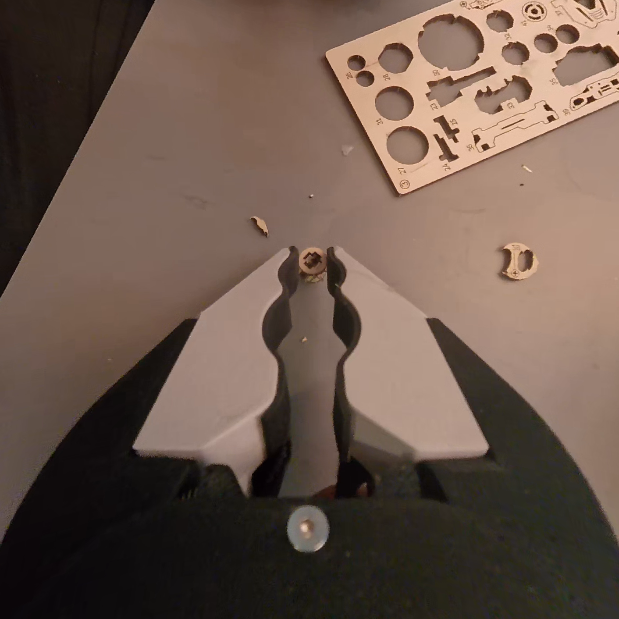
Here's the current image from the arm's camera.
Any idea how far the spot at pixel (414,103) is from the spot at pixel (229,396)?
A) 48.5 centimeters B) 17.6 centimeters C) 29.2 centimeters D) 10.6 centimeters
B
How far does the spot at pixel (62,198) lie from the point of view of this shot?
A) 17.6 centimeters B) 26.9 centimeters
A
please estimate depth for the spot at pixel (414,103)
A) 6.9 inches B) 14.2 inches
A
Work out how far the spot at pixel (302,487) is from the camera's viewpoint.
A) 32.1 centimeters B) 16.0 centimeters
B
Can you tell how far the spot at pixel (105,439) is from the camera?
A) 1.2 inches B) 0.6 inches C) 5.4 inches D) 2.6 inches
D
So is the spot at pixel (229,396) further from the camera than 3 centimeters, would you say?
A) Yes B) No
A
